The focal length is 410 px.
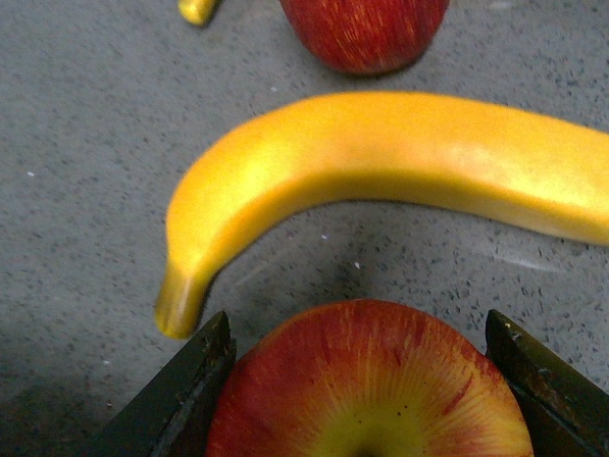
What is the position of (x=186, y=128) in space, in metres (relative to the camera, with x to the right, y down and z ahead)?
(-0.060, -0.051, 0.206)

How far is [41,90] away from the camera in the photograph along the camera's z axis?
239mm

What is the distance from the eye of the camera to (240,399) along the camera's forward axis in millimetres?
76

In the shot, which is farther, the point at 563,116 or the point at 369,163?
the point at 563,116

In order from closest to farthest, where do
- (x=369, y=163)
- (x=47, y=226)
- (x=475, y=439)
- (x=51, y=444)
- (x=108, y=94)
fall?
(x=475, y=439)
(x=369, y=163)
(x=51, y=444)
(x=47, y=226)
(x=108, y=94)

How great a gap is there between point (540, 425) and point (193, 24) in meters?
0.243

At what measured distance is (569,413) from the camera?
0.066 m

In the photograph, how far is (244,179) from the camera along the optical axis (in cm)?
15.2

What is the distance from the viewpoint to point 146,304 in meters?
0.178

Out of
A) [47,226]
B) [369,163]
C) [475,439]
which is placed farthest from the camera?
[47,226]

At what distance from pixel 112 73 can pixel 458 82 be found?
185 millimetres

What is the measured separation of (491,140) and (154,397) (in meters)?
0.124

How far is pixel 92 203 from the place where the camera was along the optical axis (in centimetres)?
20.2

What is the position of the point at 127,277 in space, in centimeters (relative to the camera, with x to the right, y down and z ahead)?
(-8.0, 2.2, 18.4)

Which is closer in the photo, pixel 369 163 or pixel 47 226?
pixel 369 163

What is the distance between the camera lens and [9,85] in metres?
0.246

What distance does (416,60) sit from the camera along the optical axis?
19.1cm

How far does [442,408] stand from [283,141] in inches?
4.24

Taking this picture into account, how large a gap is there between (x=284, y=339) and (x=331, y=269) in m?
0.088

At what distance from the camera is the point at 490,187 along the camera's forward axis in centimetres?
13.4

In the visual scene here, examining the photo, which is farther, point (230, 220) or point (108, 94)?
point (108, 94)

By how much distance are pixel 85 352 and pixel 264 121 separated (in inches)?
4.94

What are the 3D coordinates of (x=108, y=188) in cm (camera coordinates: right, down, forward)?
(-9.7, -2.0, 20.3)
